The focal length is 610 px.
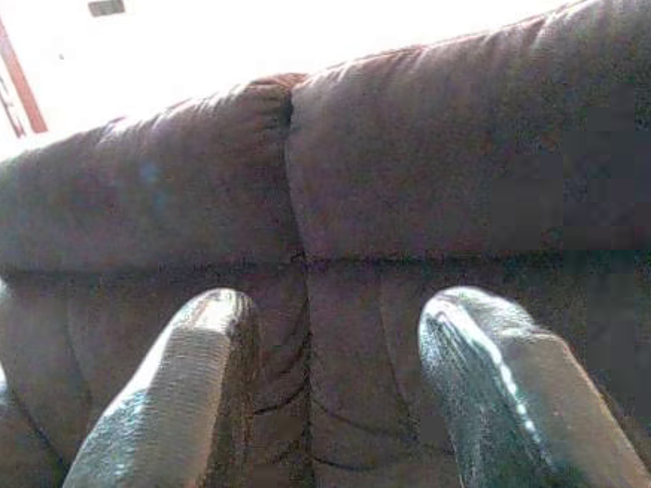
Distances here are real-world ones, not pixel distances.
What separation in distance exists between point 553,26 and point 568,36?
1.8cm

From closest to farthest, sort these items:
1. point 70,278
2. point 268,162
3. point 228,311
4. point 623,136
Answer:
point 228,311 < point 623,136 < point 268,162 < point 70,278

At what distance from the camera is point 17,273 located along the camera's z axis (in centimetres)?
92.6

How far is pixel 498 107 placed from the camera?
1.631 ft

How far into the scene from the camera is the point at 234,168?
0.654 meters

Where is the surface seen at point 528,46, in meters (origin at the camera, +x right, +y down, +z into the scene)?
(0.159, -0.155, 0.489)

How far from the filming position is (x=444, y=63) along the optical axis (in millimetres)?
529

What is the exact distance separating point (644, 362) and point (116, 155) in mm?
602

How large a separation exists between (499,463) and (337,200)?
0.540 meters

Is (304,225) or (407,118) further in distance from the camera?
(304,225)

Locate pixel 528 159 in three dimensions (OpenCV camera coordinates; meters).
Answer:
(0.161, -0.067, 0.493)

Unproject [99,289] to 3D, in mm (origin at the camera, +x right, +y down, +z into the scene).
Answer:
(-313, 63, 827)

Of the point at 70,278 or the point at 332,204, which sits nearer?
the point at 332,204

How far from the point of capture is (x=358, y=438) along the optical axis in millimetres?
652

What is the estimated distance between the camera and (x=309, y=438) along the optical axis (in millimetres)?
696

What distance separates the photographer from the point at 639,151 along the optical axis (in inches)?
17.79

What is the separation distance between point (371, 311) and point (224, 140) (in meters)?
0.240

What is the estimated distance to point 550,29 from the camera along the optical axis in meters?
0.483

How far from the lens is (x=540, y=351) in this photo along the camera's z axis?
2.79 inches

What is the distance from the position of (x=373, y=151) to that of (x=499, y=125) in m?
0.119

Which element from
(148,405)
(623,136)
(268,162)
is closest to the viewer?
(148,405)

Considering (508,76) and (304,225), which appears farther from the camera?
(304,225)

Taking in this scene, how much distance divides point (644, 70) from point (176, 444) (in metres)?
0.473
